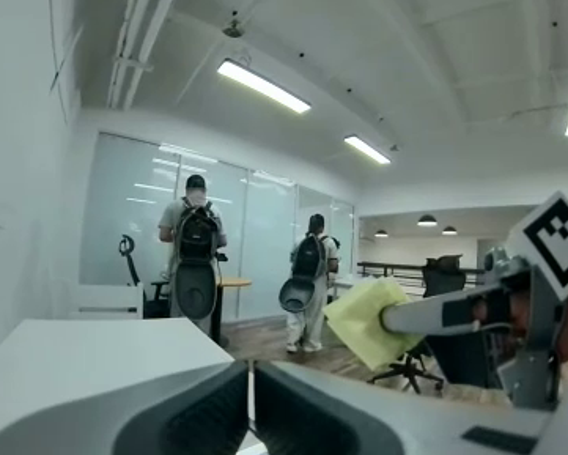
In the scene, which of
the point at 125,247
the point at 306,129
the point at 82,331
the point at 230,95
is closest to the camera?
the point at 82,331

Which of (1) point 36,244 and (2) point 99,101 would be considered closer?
(1) point 36,244

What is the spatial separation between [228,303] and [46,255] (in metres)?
2.276

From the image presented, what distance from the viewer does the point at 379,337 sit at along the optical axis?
0.676 feet

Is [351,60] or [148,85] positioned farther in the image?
[351,60]

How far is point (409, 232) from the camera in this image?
5.797 meters

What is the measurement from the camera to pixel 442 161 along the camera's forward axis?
176.84 inches

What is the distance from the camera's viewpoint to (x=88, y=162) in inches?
77.88

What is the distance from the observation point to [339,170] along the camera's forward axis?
16.530 feet

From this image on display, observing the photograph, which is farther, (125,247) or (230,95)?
(230,95)

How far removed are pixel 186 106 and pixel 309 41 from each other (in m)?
1.731

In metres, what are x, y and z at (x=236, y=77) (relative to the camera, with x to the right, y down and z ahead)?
(-0.427, -1.469, 2.095)

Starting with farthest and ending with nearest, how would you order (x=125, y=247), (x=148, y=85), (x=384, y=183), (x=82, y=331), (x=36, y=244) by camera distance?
1. (x=384, y=183)
2. (x=148, y=85)
3. (x=125, y=247)
4. (x=36, y=244)
5. (x=82, y=331)

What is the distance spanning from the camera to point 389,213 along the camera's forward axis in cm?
503.0

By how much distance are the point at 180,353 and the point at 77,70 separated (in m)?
2.426

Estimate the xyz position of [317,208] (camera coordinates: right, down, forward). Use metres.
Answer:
(0.622, -0.356, 4.461)

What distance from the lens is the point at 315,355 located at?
2268 mm

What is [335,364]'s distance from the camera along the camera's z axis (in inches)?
81.01

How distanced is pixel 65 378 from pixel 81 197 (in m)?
2.387

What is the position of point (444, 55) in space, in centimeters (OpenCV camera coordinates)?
(204.0, -214.8, 238.3)

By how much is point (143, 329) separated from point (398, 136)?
5.219 meters

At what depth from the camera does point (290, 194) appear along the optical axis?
4.015 metres

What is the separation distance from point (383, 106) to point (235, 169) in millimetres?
2651
